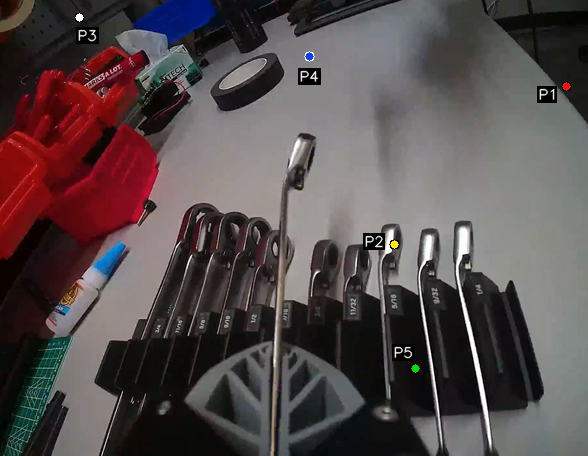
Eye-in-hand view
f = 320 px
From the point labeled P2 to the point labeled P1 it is 202.9 cm.
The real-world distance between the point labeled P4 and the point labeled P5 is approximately 47.0 cm.
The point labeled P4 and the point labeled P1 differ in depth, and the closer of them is the point labeled P4.
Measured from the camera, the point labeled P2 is 17.7 cm away.
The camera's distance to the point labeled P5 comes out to 12.2 cm.
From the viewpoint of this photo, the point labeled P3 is 51.8 cm away.
